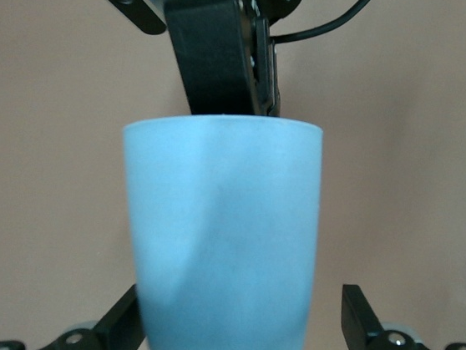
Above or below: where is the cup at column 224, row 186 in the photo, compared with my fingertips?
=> above
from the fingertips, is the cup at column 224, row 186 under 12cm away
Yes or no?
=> yes
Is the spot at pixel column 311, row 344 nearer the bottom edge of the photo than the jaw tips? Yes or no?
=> yes
